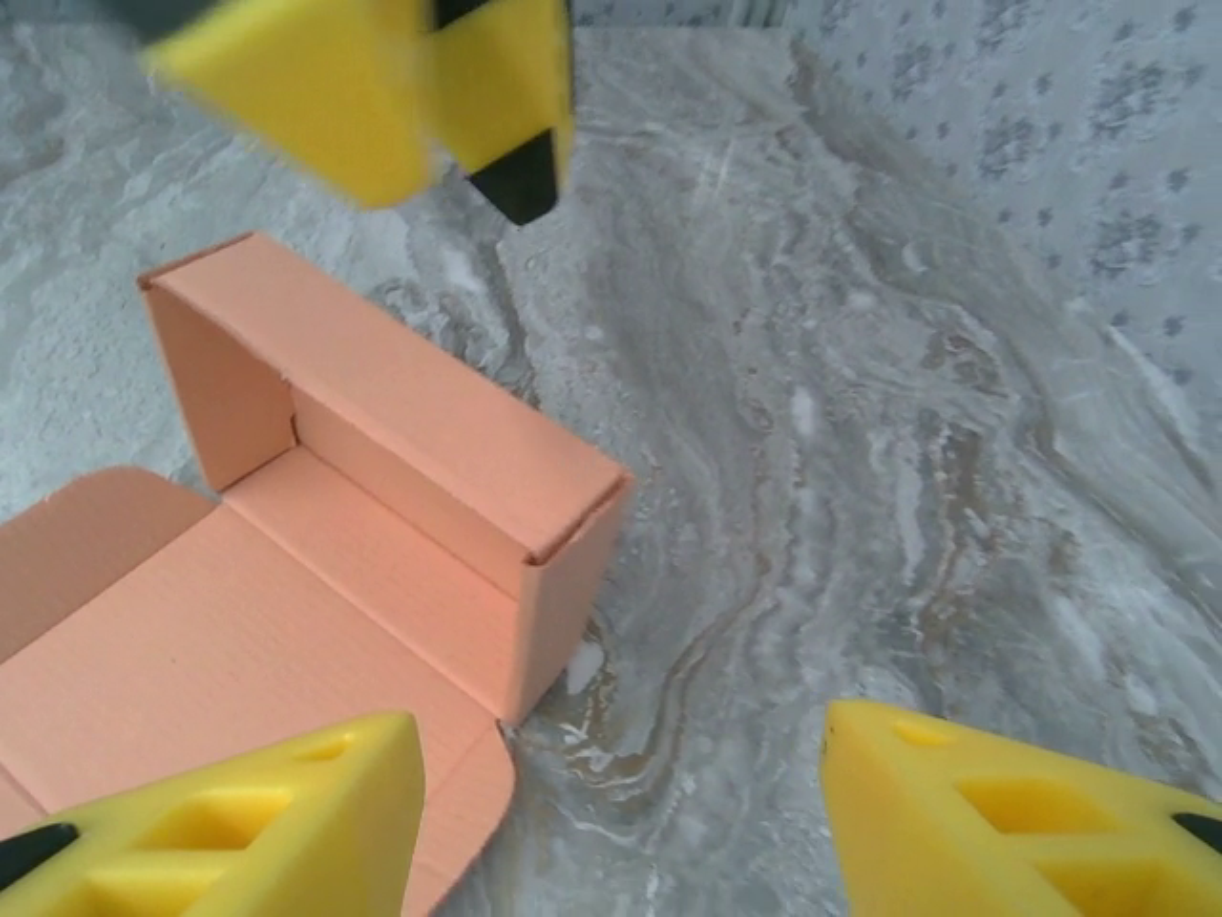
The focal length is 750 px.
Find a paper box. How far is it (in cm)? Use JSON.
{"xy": [401, 553], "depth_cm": 29.0}
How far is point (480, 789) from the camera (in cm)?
23.0
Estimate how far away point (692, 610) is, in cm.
29.7
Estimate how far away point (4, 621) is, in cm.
24.2
